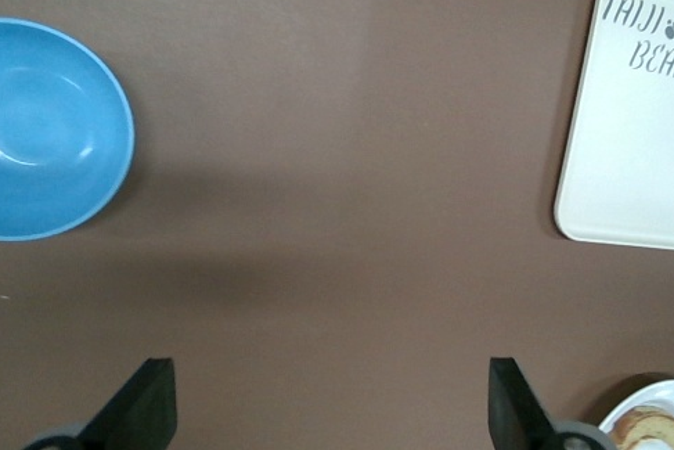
Estimate the sideways and vertical offset of the blue bowl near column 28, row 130 from the gripper's line of sight. Round it. Say it as you would aloud.
Left: twenty-two centimetres, up: seven centimetres.
Please estimate how far the blue bowl lies ahead of the gripper tips along its pointing axis. Round it. Say it as you would aloud.
Twenty centimetres.
